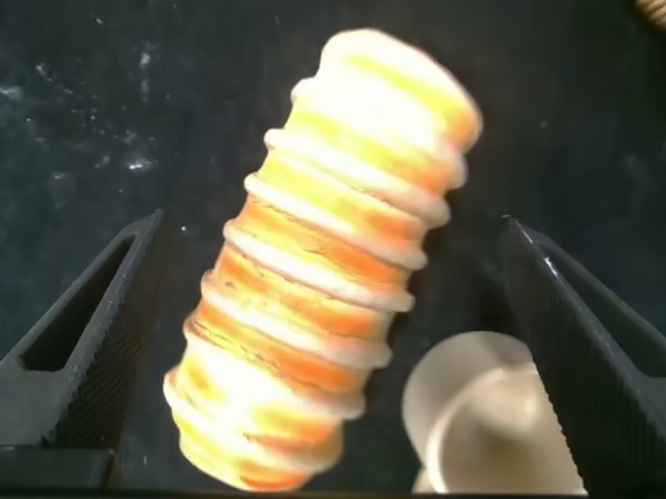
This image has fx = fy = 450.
1. The point at (244, 390) to the ridged orange-and-white bread roll at (323, 264), how far?
Approx. 0.044 m.
2. Which is farther away in this picture, the ridged orange-and-white bread roll at (323, 264) or the point at (450, 359)?
The point at (450, 359).
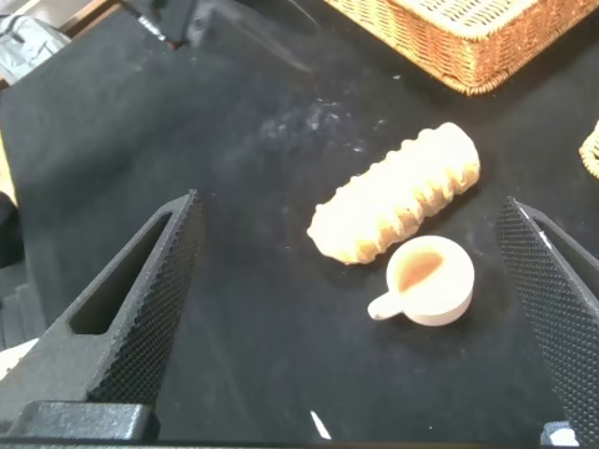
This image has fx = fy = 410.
3. The roll at (397, 198) to the point at (458, 359), how far?
Approx. 0.122 m.
4. Which is farther away in this picture, the point at (350, 29) or the point at (348, 263)?
The point at (350, 29).
